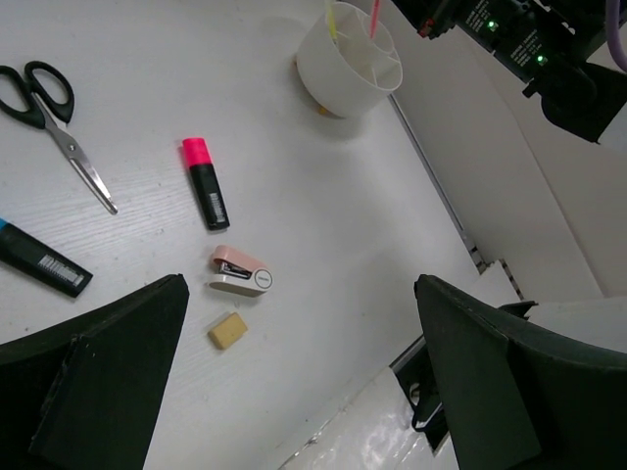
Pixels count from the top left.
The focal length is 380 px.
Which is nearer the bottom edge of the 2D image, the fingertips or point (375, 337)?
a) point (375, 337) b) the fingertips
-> a) point (375, 337)
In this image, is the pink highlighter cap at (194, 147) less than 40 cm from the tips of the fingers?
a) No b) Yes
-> b) Yes
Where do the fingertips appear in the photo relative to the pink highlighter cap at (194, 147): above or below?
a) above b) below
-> b) below
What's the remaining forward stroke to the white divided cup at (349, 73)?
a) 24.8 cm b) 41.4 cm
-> b) 41.4 cm
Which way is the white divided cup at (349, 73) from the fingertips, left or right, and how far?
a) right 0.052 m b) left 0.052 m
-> a) right 0.052 m
